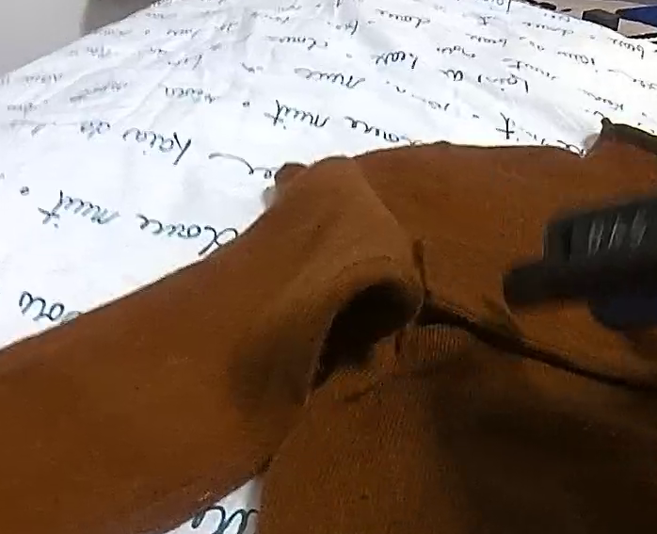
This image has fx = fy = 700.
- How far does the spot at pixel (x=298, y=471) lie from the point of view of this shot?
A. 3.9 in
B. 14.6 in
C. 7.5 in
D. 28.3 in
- C
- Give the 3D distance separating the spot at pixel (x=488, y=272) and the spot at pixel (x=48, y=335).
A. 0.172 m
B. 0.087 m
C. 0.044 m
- A
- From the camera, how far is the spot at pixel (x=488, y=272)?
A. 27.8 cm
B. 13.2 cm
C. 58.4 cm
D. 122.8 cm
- A
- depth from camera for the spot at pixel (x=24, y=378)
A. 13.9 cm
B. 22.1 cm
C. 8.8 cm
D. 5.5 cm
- B
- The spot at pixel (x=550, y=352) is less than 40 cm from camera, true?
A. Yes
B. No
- A
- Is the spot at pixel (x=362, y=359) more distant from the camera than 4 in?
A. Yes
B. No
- A
